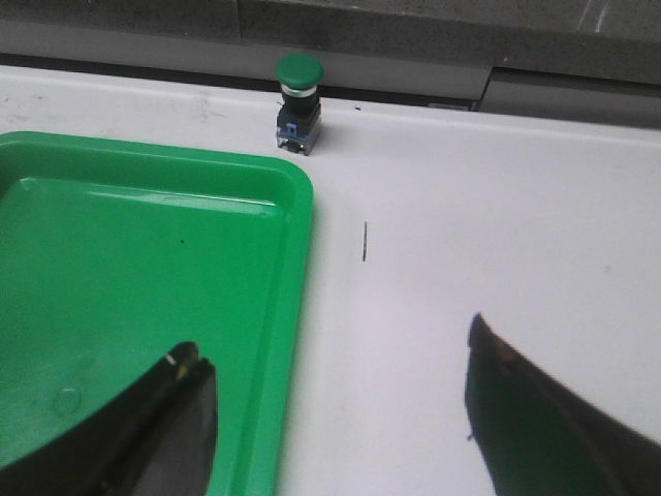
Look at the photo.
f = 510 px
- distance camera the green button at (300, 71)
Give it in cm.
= 39.6
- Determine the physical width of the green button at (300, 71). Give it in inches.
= 1.4
